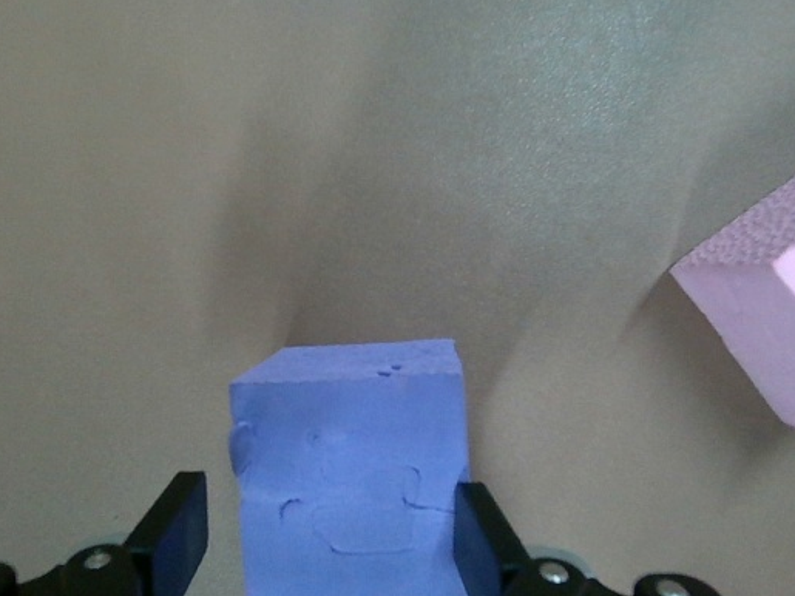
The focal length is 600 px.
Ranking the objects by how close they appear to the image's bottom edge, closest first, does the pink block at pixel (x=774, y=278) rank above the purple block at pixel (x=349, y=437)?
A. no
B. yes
A
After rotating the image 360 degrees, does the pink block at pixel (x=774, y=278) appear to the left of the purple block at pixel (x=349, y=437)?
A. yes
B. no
B
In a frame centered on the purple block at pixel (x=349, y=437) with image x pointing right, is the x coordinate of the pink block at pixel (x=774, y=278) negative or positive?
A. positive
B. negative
A
